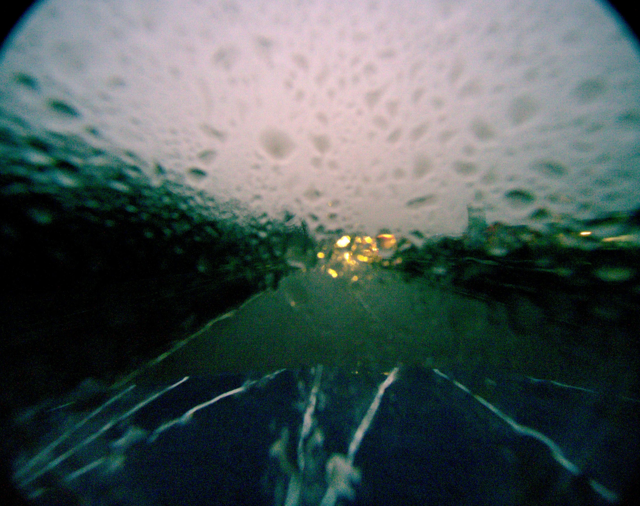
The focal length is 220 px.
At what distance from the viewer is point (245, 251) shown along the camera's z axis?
4393 cm

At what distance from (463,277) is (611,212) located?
9958 centimetres

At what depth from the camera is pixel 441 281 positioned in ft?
36.5

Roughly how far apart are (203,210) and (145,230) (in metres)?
23.5

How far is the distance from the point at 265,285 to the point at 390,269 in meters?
11.2

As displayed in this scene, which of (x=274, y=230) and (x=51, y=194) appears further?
(x=274, y=230)

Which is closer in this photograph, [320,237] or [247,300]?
[320,237]

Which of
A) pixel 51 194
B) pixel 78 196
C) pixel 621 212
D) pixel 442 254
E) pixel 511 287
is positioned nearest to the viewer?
pixel 511 287

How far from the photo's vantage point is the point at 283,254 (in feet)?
225

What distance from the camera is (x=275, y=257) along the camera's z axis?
6083 centimetres

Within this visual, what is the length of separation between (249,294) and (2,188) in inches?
1115

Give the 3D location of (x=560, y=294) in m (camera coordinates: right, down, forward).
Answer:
(5.92, 0.97, 5.57)

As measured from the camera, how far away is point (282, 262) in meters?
55.0

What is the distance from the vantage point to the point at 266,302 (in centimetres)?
800

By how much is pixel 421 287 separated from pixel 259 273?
7901 mm

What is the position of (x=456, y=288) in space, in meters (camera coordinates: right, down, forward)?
(5.68, 1.36, 9.42)

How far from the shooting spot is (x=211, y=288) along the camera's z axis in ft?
26.1

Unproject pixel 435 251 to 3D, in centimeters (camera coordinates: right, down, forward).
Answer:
(2419, -76, 4766)

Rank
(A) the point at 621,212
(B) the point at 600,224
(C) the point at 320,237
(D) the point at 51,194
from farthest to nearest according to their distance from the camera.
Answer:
(A) the point at 621,212, (D) the point at 51,194, (B) the point at 600,224, (C) the point at 320,237

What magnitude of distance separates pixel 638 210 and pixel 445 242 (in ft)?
236

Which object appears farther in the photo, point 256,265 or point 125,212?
point 256,265

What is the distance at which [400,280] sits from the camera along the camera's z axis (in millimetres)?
12880

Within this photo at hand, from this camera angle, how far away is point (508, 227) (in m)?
60.2
